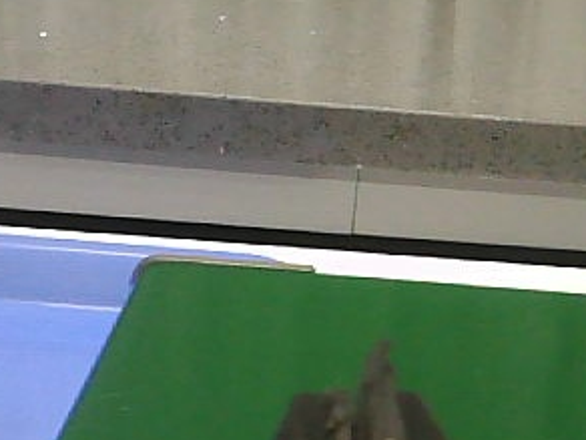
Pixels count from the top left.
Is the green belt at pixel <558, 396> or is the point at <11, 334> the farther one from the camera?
the point at <11, 334>

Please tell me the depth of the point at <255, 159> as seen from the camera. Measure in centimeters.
61.3 centimeters

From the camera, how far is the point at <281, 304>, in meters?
0.416 meters

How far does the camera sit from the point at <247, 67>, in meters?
0.659 meters

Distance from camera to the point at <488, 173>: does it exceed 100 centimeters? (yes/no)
no

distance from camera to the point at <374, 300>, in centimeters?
42.4 centimeters

